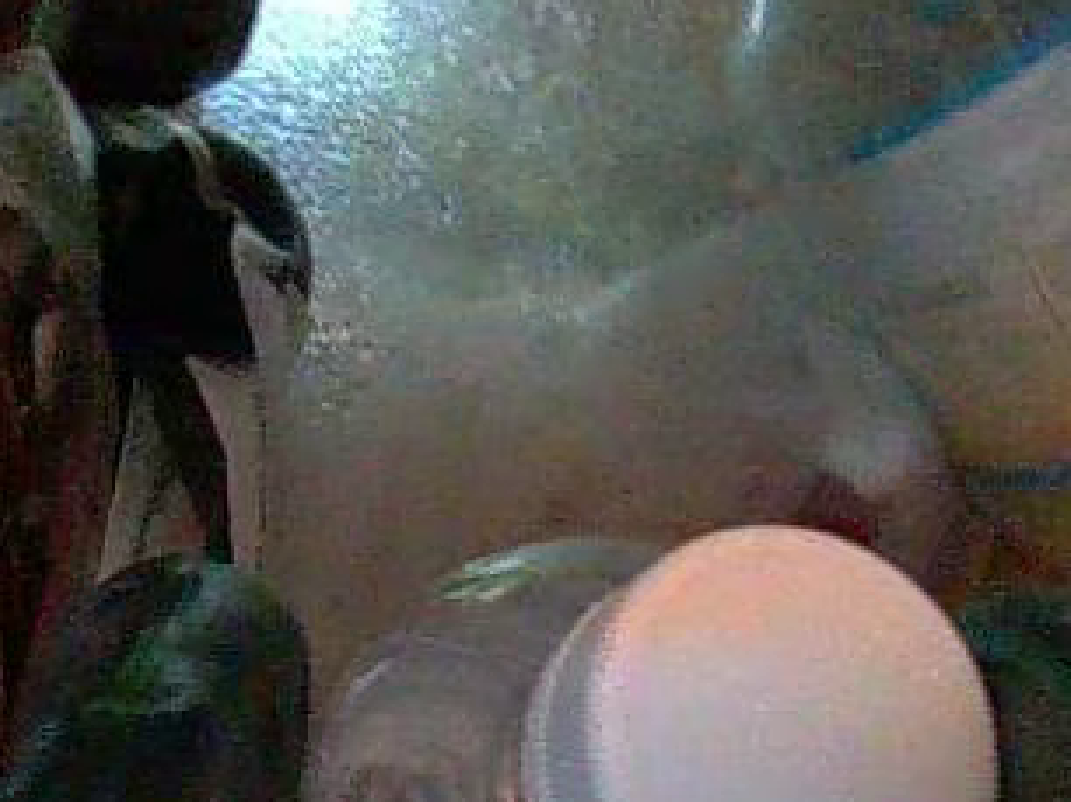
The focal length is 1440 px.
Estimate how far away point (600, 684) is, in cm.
9.1
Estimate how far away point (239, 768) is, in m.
0.078
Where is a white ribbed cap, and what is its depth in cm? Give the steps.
Position in the image: (764, 775)
Endpoints: (525, 792), (988, 715)
Size in the image = sqrt((988 - 525)**2 + (792 - 715)**2) = 469 px
Real size ~ 3.0 cm
Distance from the camera = focal length * real size / size in the image = 1440 * 3.0 / 469 = 9.2 cm
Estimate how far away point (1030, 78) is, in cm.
23.5
